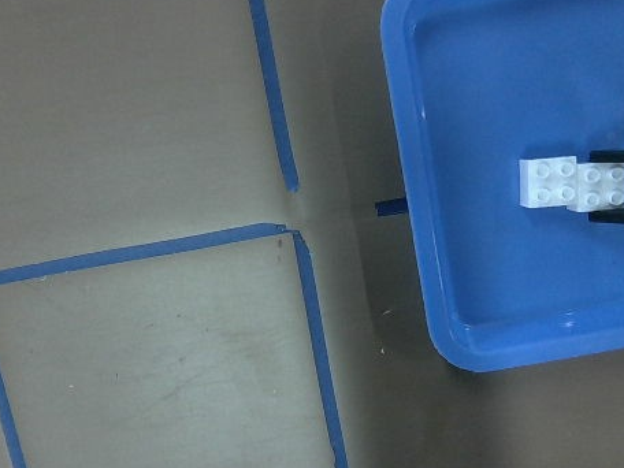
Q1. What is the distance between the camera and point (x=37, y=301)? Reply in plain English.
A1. Roughly 17.9 inches.

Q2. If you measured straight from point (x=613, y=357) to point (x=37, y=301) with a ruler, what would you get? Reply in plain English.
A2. About 16.5 inches.

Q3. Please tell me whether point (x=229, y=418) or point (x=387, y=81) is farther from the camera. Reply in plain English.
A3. Point (x=229, y=418) is the more distant one.

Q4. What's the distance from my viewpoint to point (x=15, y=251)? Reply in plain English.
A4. Roughly 17.7 inches from the viewpoint.

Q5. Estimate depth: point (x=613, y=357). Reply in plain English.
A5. Point (x=613, y=357) sits about 18.0 inches away.

